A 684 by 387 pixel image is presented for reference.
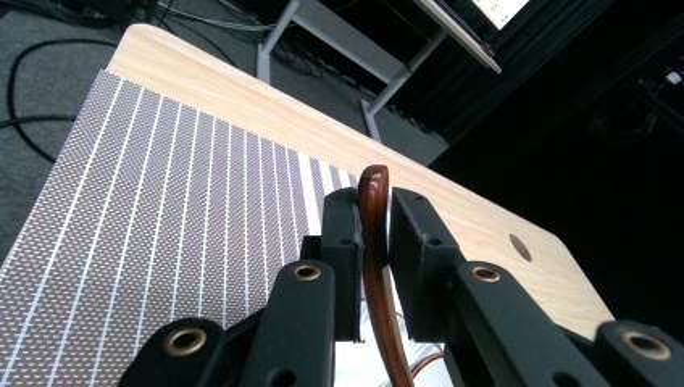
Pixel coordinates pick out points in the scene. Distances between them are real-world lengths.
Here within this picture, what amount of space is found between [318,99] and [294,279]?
2.020 m

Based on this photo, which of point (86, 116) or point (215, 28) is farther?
point (215, 28)

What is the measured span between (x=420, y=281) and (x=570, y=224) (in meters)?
1.715

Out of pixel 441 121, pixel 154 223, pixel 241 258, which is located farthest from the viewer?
pixel 441 121

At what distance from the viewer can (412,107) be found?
268.8cm

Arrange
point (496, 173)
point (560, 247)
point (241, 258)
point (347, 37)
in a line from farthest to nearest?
point (347, 37), point (496, 173), point (560, 247), point (241, 258)

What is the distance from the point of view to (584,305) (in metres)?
0.555

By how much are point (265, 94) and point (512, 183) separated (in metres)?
1.678

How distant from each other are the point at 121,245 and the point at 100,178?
0.137ft

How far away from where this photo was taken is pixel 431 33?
2.087m

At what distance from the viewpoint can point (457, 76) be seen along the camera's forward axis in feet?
8.273

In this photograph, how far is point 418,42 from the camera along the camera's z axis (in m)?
2.132

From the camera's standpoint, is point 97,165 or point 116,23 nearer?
point 97,165

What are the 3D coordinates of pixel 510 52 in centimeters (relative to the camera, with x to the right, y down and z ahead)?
(115.2, -96.9, 238.2)

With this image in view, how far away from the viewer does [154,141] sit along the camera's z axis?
8.75 inches

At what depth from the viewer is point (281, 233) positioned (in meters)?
0.243

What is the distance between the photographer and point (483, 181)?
1.740 meters

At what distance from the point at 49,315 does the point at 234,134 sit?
17.0cm

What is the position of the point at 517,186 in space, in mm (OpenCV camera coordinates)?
(877, -38, 1750)

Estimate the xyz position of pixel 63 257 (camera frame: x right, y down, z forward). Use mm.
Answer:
(-123, 28, 153)

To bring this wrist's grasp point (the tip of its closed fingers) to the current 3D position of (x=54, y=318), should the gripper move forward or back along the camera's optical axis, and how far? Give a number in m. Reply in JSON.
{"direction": "forward", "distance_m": 0.025}

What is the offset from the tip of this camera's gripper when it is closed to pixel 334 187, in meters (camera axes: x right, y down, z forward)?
(-0.016, -0.013, 0.202)

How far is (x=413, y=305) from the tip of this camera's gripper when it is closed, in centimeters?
3.9

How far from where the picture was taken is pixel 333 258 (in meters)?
0.076

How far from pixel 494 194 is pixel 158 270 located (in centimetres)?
183.2

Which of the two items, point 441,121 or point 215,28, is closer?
point 215,28

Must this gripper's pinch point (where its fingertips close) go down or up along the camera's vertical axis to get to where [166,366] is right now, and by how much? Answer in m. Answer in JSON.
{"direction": "down", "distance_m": 0.017}
